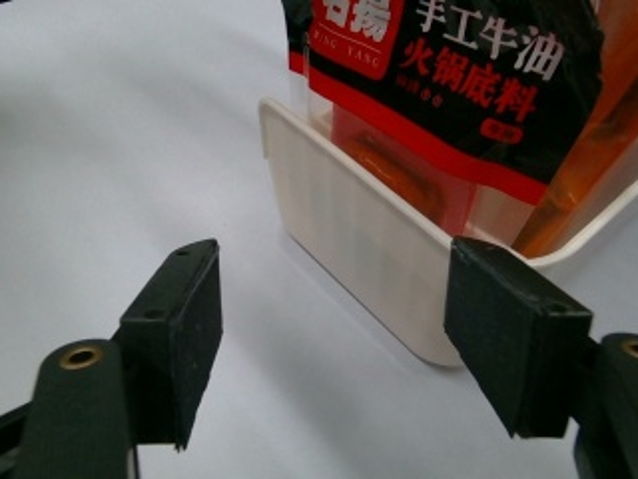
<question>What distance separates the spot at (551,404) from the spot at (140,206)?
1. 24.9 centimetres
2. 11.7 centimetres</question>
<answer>1</answer>
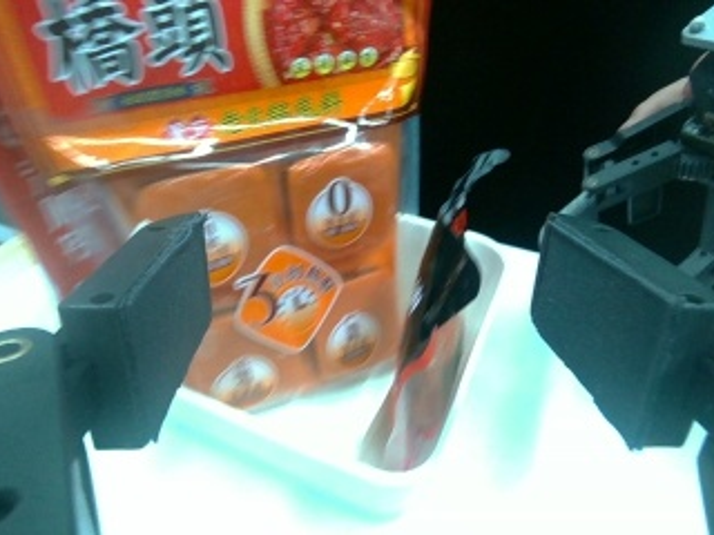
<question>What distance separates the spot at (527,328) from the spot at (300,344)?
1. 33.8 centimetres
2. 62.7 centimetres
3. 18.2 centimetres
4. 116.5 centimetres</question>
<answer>3</answer>
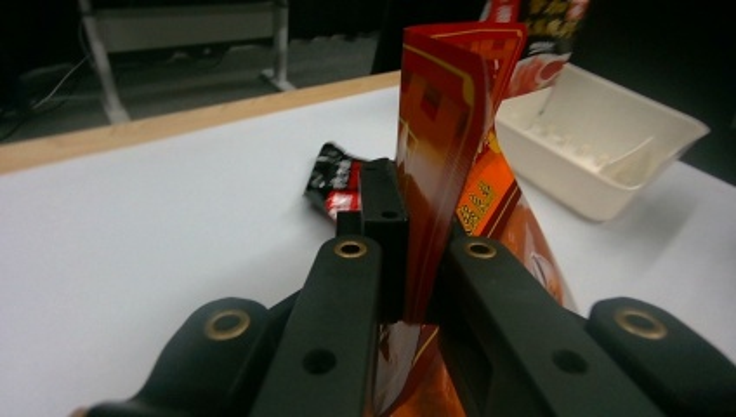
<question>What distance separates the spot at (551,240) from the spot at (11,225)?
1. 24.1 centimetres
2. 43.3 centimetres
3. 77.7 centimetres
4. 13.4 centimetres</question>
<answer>2</answer>
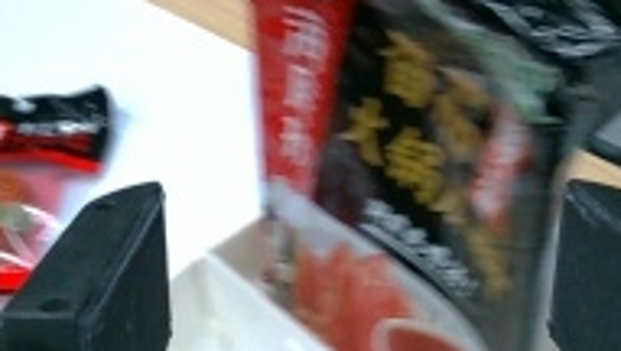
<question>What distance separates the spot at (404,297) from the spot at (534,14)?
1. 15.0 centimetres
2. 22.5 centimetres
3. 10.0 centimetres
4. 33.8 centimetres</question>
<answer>3</answer>
